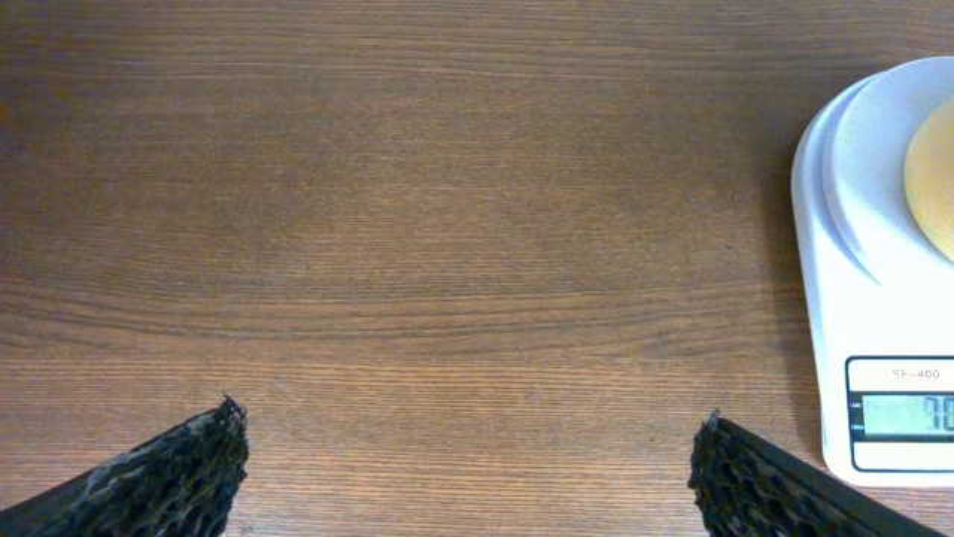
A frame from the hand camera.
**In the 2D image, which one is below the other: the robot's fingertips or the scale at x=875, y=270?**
The robot's fingertips.

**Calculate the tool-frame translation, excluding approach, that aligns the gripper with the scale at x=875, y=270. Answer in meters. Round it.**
Right: 0.20m / down: 0.03m.

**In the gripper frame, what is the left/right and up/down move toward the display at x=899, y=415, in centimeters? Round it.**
Right: 21cm / down: 10cm.

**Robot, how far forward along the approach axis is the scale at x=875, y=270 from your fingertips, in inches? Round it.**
About 6in.

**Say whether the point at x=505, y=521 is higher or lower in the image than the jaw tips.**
Lower.

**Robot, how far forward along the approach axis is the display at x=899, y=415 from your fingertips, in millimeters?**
About 109mm.

